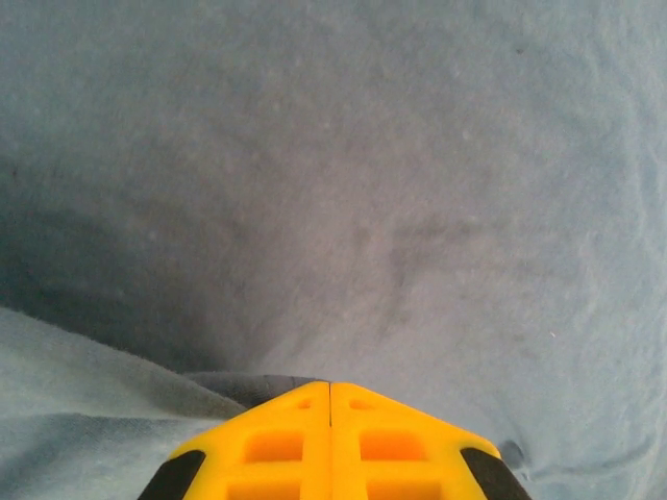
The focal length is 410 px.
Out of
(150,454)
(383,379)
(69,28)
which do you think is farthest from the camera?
(383,379)

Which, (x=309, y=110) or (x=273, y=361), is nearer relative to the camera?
(x=309, y=110)

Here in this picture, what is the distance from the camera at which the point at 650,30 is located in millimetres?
195

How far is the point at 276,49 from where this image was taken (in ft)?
0.449

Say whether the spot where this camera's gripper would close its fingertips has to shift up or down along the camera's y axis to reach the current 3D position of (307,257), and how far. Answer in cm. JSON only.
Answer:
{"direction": "up", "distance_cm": 3.3}

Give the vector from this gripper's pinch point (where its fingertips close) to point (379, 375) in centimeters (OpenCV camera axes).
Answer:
(2.4, 2.4, 10.2)

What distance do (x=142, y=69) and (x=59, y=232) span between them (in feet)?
0.188

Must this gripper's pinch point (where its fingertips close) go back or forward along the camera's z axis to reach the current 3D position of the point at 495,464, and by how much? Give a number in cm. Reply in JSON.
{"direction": "back", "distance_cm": 3.4}

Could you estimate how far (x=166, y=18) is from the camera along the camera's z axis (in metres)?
0.123

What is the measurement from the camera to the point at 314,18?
13.8cm

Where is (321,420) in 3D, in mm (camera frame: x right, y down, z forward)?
(-1, 30, 72)

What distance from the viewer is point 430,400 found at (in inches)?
8.37

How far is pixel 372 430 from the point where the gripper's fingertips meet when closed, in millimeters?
24

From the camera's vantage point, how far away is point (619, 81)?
0.197 m

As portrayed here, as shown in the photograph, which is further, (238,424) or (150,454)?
(150,454)

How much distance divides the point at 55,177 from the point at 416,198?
13.1 cm

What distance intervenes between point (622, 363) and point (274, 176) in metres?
0.269

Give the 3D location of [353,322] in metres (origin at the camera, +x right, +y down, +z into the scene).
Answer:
(0.012, 0.031, 0.180)

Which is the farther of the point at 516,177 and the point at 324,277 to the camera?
the point at 516,177

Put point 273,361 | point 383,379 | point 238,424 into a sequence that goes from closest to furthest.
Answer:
1. point 238,424
2. point 273,361
3. point 383,379

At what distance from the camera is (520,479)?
266 millimetres

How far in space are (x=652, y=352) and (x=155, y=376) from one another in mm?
321

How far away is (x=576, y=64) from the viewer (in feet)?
0.605

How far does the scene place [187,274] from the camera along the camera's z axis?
0.483 ft

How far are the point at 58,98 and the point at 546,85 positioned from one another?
0.624 ft

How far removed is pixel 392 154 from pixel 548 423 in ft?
0.695

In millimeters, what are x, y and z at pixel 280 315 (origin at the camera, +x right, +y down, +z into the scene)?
(-19, 26, 166)
